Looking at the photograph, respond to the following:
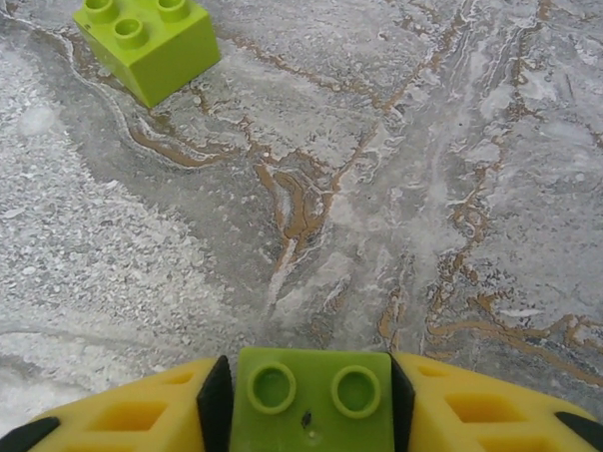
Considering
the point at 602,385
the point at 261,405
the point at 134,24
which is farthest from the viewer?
the point at 134,24

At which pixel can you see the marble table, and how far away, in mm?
[399,186], 118 mm

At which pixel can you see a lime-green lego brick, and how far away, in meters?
[314, 406], 0.076 meters

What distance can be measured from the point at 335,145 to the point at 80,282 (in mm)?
85

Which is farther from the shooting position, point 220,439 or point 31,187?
point 31,187

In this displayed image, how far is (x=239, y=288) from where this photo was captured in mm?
106

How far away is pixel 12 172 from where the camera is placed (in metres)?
0.12

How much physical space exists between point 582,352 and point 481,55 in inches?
4.02

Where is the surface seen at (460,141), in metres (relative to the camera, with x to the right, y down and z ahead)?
(0.051, -0.027, 0.124)

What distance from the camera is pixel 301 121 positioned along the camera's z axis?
0.420 feet

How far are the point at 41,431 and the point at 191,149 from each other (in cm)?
8.6

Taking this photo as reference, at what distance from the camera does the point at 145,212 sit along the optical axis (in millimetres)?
115

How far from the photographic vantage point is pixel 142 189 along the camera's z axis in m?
0.12

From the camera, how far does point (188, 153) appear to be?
0.12 meters

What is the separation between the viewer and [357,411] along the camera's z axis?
7.4 centimetres

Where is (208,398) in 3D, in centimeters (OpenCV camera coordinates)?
(-1.8, 3.3, 7.3)

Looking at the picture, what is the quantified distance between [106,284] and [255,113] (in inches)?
2.75

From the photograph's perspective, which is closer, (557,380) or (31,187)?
(557,380)

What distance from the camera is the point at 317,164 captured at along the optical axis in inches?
4.78
